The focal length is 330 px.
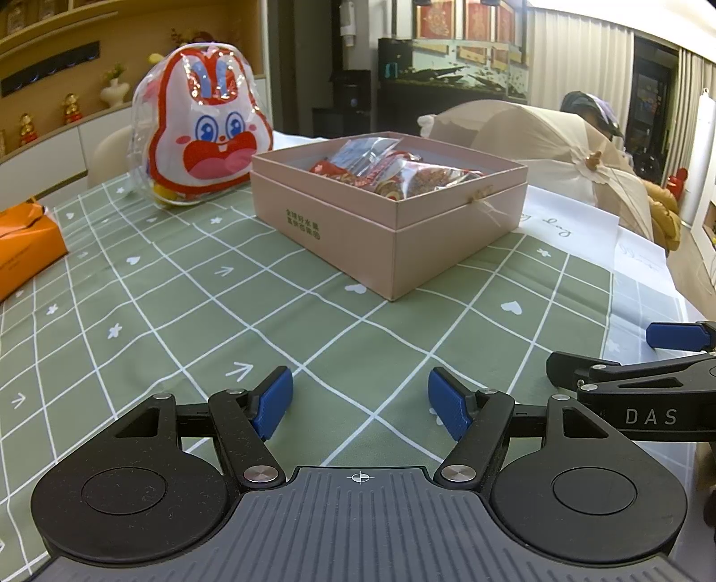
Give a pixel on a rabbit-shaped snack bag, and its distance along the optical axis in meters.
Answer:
(203,130), 0.337 meters

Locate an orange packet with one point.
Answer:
(24, 250)

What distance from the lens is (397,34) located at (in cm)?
194.9

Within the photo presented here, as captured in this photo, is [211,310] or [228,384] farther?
[211,310]

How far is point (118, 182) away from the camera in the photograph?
44.2cm

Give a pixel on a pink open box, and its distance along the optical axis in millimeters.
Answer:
[394, 224], 187 millimeters

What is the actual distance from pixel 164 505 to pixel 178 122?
0.400 m

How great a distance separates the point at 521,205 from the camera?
0.299 meters

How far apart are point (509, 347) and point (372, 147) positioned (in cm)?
22.4

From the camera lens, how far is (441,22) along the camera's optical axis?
217.7cm

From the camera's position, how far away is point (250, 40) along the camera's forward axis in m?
1.121

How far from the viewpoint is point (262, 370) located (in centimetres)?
17.0

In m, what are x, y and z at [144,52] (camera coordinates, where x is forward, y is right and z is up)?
(0.933, -0.931, 1.057)

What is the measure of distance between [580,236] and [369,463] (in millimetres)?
334

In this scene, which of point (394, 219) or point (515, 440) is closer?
point (515, 440)

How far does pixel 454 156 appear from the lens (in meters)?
0.341

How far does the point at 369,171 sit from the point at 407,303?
13.4 centimetres

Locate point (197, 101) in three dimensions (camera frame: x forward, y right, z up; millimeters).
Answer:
(317, -194, 233)

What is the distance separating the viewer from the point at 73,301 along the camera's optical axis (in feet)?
0.718
